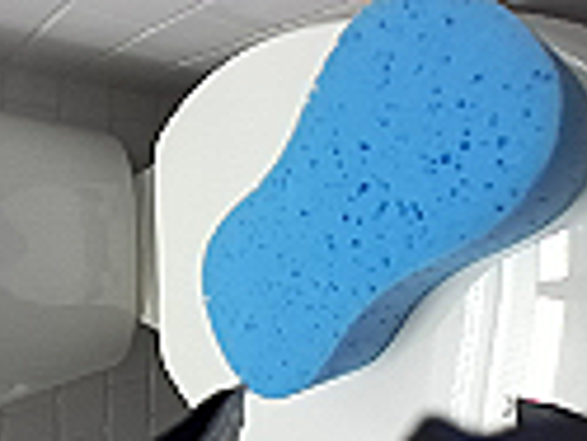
Q: Which one is deeper in the image, pixel 147,39 or pixel 359,368?
A: pixel 147,39
Q: Is the distance from the camera to pixel 321,377 smaller than the distance from the camera to pixel 486,147? Reply YES or NO.
A: NO
Q: Please estimate how far pixel 58,391 lies from pixel 359,368. (in m)
A: 0.632 m
Q: Report the depth value at pixel 58,391. (in m)
A: 0.668 m
Q: distance camera pixel 537,241
(in m)
A: 0.183 m
Q: Are the camera and pixel 415,246 separated by more than 0.25 m? Reply YES or NO.
A: NO
